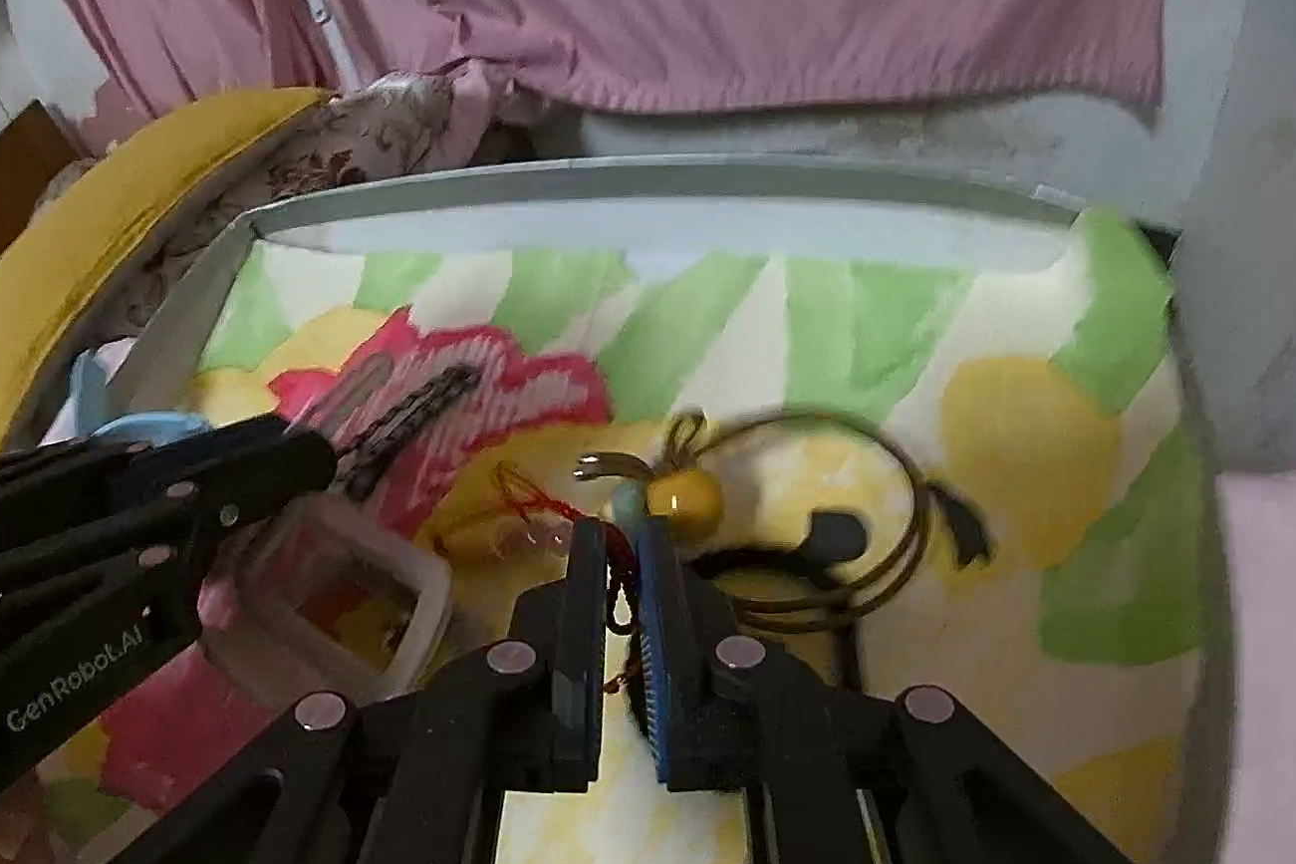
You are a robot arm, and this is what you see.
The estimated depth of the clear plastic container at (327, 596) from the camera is 6 in.
